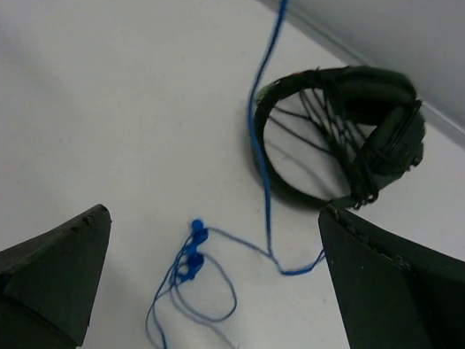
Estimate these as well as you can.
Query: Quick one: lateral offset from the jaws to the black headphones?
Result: 6.0 in to the right
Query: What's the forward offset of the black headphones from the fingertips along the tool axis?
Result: 8.2 in
